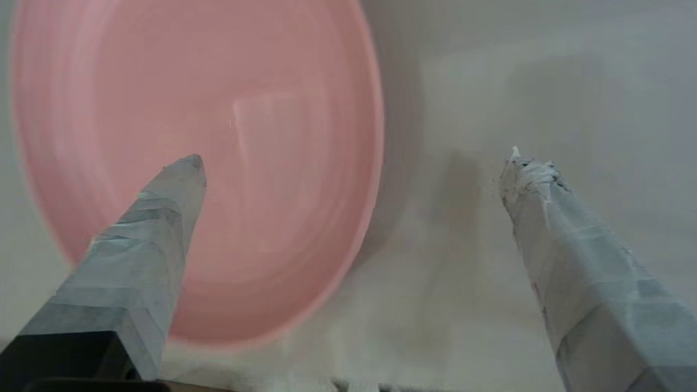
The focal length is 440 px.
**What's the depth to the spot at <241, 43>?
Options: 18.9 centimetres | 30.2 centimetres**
18.9 centimetres

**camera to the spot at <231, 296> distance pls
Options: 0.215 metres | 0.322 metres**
0.215 metres

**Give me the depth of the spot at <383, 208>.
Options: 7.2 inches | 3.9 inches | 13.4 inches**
7.2 inches

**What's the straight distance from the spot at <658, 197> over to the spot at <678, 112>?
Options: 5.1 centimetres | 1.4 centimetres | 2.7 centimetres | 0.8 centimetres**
2.7 centimetres

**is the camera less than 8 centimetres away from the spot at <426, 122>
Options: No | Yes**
No

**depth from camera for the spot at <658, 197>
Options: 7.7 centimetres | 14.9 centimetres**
14.9 centimetres

